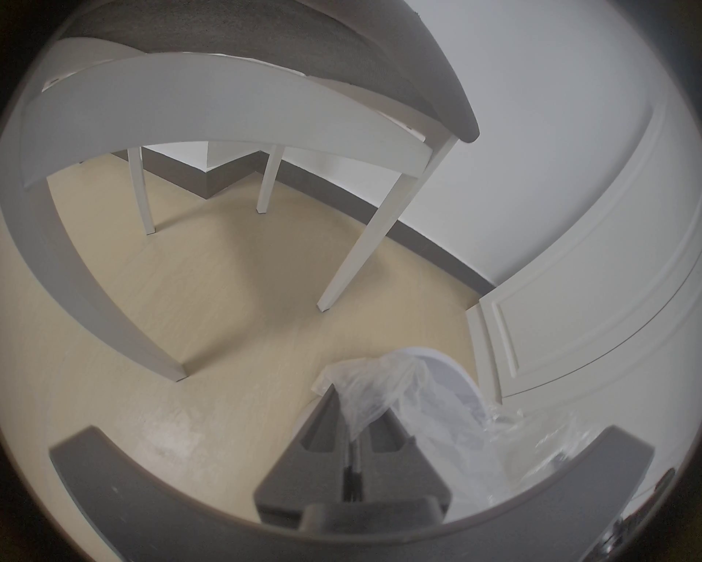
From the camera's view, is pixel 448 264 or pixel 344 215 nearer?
pixel 344 215

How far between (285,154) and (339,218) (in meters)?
0.330

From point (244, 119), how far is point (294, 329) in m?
0.379

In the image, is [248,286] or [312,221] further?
[312,221]

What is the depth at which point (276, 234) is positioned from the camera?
0.524 metres

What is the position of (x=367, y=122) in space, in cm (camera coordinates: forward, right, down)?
(10.4, 1.1, -10.7)

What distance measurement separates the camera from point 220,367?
279mm

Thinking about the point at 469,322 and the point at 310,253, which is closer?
the point at 310,253

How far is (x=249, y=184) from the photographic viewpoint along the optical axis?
603mm

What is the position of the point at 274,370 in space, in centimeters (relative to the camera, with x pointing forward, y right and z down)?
(32.3, -14.3, 16.7)

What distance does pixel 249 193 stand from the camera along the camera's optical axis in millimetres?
575

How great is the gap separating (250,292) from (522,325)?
0.789 metres

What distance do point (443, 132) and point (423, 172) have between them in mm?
53

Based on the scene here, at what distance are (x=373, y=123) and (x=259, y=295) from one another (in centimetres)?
38.8

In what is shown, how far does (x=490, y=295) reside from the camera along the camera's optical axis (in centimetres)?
64.7

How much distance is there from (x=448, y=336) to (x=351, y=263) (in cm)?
49.4

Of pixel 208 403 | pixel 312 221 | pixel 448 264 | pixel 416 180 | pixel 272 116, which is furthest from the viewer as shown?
pixel 448 264

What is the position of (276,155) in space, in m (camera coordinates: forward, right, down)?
(0.411, -0.189, -0.323)

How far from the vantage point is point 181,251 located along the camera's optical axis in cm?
35.5

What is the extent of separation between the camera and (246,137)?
71 millimetres

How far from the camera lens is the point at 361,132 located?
0.110 m

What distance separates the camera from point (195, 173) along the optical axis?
0.412m

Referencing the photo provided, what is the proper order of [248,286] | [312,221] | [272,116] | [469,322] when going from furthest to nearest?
[469,322], [312,221], [248,286], [272,116]
